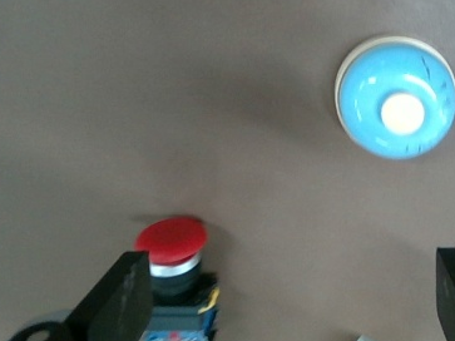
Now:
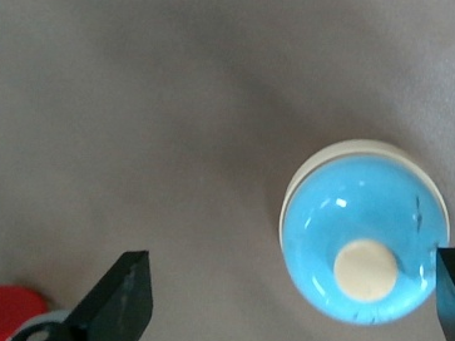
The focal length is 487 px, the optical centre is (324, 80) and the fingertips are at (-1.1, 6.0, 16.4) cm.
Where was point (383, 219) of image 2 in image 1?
[404, 79]
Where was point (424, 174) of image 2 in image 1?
[425, 45]
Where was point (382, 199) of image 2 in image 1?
[400, 67]
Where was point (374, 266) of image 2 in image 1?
[407, 109]
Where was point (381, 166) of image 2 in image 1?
[392, 47]
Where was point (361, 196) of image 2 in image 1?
[385, 70]
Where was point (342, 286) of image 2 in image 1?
[392, 129]
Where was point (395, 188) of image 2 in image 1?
[406, 57]
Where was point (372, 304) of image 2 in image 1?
[415, 133]
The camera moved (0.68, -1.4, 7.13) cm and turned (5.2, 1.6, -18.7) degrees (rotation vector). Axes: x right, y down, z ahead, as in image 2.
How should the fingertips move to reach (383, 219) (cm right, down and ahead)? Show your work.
Match in image 1: (404, 79)
Lens distortion: small
Corrected for the turn = (404, 79) rotated by (-5.2, -1.6, 18.7) degrees = (380, 146)
Parallax in y = 146 − 219 = -73 px
Pixels from centre = 146 − 80 = 66 px
Depth = (focal length × move down − pixels from centre × move ahead) ÷ parallax = (487 × (-1.4) − 66 × 7.13) ÷ (-73) = (-681.8 − 470.58) ÷ (-73) = -1152.38 ÷ (-73) = 15.8 cm
Right of the camera = (x − centre x) × depth ÷ focal length = (383 − 324) × 15.8 ÷ 487 = 1.9 cm
Down from the camera = (y − centre y) × depth ÷ focal length = (219 − 80) × 15.8 ÷ 487 = 4.5 cm
Offset = (right, down, depth) − fingertips = (1.9, 4.5, 15.8) − (-1.1, 6.0, 16.4) = (3.0, -1.5, -0.6) cm
Between the fingers? maybe
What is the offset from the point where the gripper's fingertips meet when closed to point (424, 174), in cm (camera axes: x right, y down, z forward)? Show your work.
Match in image 1: (425, 45)
Lens distortion: small
Corrected for the turn = (425, 45) rotated by (-5.2, -1.6, 18.7) degrees = (410, 120)
Parallax in y = 120 − 174 = -54 px
Pixels from centre = 120 − 80 = 40 px
Depth = (focal length × move down − pixels from centre × move ahead) ÷ parallax = (487 × (-1.4) − 40 × 7.13) ÷ (-54) = (-681.8 − 285.2) ÷ (-54) = -967 ÷ (-54) = 17.9 cm
Right of the camera = (x − centre x) × depth ÷ focal length = (424 − 324) × 17.9 ÷ 487 = 3.7 cm
Down from the camera = (y − centre y) × depth ÷ focal length = (174 − 80) × 17.9 ÷ 487 = 3.5 cm
Offset = (right, down, depth) − fingertips = (3.7, 3.5, 17.9) − (-1.1, 6.0, 16.4) = (4.8, -2.5, 1.5) cm
Between the fingers? no
